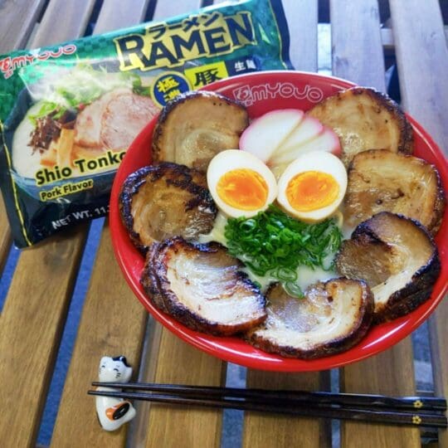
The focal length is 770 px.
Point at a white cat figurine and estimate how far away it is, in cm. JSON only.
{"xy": [110, 404], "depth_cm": 46.5}
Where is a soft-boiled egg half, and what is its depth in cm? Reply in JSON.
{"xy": [241, 183], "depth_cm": 50.1}
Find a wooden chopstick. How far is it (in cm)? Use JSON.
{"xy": [294, 396], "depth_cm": 45.3}
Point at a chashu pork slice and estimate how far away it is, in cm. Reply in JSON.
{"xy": [314, 319], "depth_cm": 44.1}
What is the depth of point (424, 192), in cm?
47.3
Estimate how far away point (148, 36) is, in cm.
55.8
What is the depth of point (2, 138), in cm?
53.0
